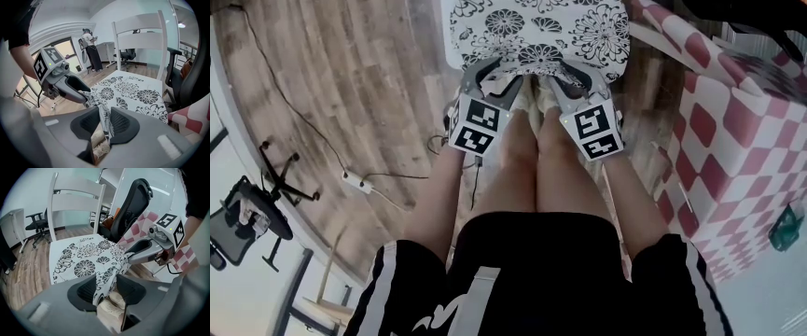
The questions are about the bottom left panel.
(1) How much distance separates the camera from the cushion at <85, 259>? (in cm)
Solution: 19.8 cm
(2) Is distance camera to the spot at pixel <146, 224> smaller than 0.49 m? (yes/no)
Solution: yes
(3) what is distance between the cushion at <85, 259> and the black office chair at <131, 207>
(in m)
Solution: 0.579 m
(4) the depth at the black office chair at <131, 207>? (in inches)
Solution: 13.7 in
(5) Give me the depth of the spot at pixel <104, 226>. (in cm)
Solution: 63.7 cm
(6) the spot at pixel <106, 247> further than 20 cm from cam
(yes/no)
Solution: yes
